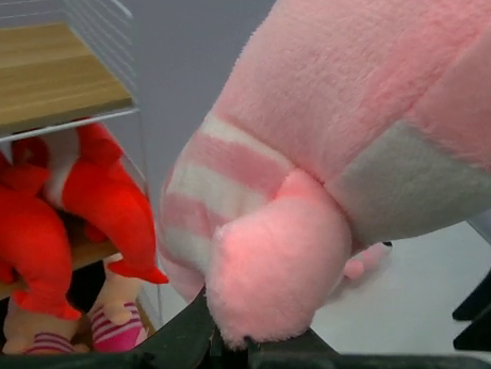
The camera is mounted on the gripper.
Check whether the small fin at (x=27, y=178) measures more than 5 centimeters from side to side.
Answer:
no
When you look at this photo, can you tell me which of the two, the small fin at (x=27, y=178) or the toy at (x=398, y=100), is positioned farther away from the camera that took it? Use a full sentence.
Answer:
Of the small fin at (x=27, y=178) and the toy at (x=398, y=100), the more remote from the camera is the small fin.
Kindly provide the distance between the toy at (x=398, y=100) and the small fin at (x=27, y=178). I need it in cm. Use a full sentence.
Answer:
The distance from the toy at (x=398, y=100) to the small fin at (x=27, y=178) is 37.6 centimeters.
